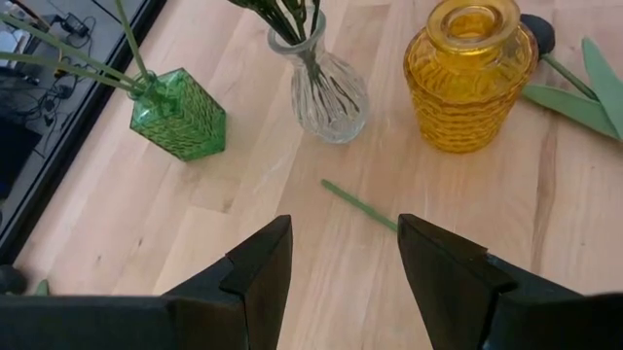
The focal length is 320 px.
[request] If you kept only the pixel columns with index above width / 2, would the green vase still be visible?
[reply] no
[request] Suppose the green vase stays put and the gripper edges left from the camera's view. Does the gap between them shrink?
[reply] yes
